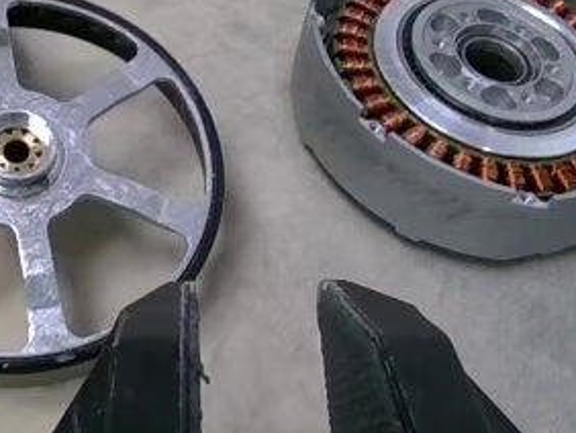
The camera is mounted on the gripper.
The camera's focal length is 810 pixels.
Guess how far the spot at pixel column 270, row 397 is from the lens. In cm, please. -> 7.9 cm
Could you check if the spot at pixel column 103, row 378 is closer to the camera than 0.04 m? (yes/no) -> no
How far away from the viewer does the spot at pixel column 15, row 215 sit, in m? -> 0.104 m
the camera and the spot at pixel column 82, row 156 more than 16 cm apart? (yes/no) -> no
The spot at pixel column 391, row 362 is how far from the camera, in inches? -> 2.6 in
